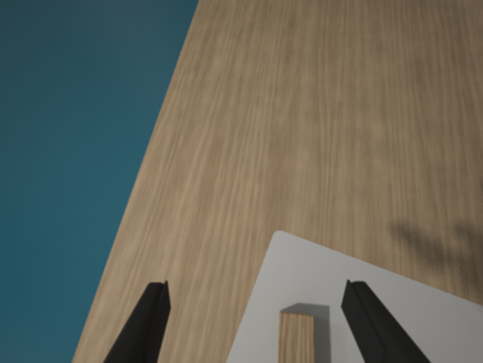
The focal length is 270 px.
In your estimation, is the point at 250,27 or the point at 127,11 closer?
the point at 250,27

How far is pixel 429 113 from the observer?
50.1cm

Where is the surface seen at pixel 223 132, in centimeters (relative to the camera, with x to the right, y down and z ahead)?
(-3.5, -9.6, 53.1)

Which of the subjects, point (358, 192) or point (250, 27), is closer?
point (358, 192)

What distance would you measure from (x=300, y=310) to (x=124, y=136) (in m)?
1.402

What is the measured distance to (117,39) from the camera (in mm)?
1834

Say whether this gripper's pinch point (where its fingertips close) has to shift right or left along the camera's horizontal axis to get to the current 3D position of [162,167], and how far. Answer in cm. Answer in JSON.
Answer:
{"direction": "left", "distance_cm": 15.8}

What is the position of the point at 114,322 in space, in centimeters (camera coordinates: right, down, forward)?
(-19.5, 21.7, 41.4)

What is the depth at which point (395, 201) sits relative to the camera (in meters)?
0.443

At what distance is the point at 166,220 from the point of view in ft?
1.545

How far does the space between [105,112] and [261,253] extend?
1.515 m

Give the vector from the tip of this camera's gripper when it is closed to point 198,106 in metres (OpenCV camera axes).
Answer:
(-0.098, -0.203, 0.456)

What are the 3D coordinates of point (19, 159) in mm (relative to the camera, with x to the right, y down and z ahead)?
(-1254, -126, 1514)

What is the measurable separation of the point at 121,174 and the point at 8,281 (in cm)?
69.2

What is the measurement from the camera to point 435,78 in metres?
0.531

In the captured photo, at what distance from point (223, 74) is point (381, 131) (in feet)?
1.127

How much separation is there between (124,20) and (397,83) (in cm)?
202.6

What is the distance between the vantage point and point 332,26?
61.6cm

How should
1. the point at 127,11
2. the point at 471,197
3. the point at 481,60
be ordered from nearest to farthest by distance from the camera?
the point at 471,197
the point at 481,60
the point at 127,11

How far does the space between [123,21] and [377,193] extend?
213.7 centimetres

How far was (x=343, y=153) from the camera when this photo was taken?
1.599ft

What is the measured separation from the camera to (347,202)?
17.74 inches

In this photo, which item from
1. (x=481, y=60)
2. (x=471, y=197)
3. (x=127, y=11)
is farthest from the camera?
(x=127, y=11)

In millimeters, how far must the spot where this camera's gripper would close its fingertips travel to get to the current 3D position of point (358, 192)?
398

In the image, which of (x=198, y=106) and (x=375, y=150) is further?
(x=198, y=106)

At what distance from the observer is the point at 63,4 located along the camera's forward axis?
2.059 m
